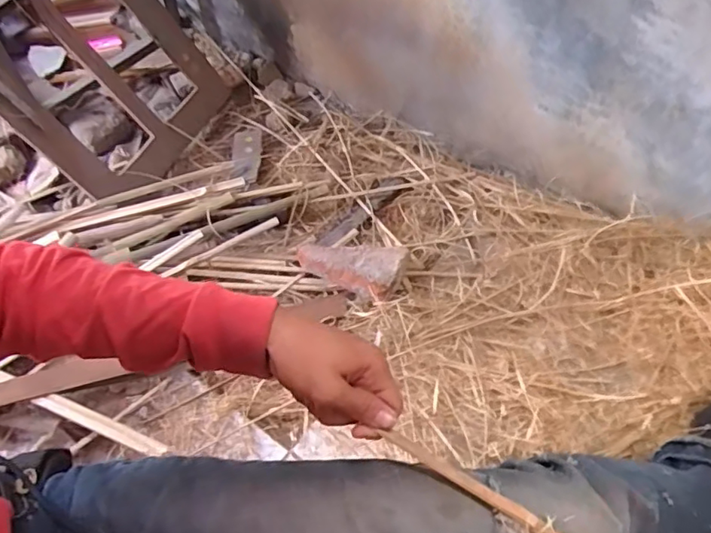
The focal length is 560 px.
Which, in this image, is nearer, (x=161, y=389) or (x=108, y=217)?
(x=161, y=389)

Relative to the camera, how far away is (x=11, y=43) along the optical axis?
1.472 m

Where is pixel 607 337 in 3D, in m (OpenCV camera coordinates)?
(0.408, 0.115, 0.909)

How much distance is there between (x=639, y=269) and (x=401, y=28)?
588 millimetres

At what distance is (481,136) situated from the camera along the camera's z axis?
1.070 m

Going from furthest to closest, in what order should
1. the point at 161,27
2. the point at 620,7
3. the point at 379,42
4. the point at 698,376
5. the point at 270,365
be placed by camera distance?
the point at 161,27, the point at 379,42, the point at 698,376, the point at 620,7, the point at 270,365

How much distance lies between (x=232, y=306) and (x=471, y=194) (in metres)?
0.722

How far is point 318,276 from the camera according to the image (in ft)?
3.307

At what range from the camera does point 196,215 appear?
106.0 cm

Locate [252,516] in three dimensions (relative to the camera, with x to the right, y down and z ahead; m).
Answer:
(-0.080, 0.195, 0.438)

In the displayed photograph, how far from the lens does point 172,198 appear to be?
1072 mm

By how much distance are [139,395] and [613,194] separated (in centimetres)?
87.0

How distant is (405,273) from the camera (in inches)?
39.19

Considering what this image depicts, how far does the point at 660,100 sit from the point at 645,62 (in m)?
0.067

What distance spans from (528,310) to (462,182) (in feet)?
0.925

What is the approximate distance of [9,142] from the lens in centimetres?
119.9

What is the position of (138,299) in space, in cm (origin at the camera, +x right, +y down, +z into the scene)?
(-16.7, 2.5, 43.2)

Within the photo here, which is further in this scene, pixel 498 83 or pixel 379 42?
pixel 379 42

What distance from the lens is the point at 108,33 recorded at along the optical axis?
1411 mm

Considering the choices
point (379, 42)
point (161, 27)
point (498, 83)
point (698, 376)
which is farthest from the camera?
point (161, 27)

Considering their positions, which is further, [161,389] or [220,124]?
[220,124]

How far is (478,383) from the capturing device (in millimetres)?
883

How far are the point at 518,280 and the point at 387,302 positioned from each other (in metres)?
0.233
